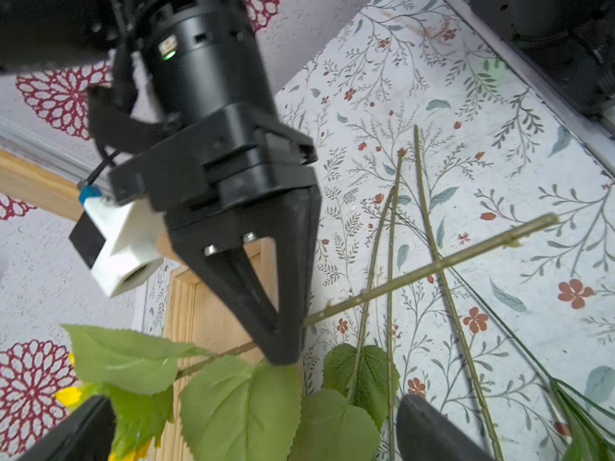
Input: Imagine walking toward the camera from a point far beyond both objects along its line of sight. Which would you reach first, the green leaf @ (239, 414) or the flower stem @ (424, 210)?
Output: the flower stem
Input: Putting the green leaf @ (239, 414) into the spot the flower stem @ (424, 210) currently occupies means moving it which way in the image, left or right?
Output: right
Input: Suppose the picture is rotated 270 degrees clockwise. Is the flower stem @ (424, 210) then in the bottom or top half?
Output: top
Input: If a background remover erased everything farther away than the nearer of the flower stem @ (424, 210) and the green leaf @ (239, 414), would the flower stem @ (424, 210) be erased?
Output: yes
